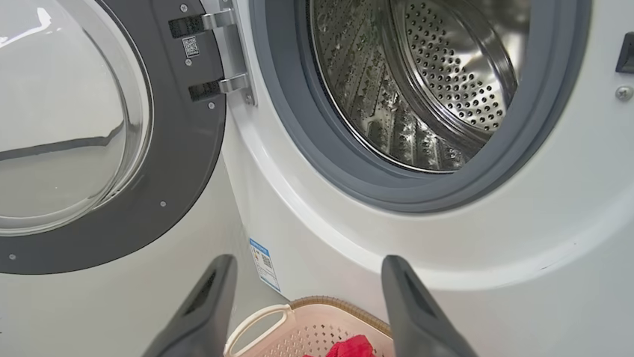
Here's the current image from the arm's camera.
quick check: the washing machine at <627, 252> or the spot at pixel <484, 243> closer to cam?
The washing machine at <627, 252>

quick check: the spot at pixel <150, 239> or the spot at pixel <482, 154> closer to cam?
The spot at pixel <482, 154>

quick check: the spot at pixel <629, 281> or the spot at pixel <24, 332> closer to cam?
The spot at pixel <629, 281>

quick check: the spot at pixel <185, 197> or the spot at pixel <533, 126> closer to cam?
The spot at pixel <533, 126>

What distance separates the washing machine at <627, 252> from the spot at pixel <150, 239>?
21.9 inches

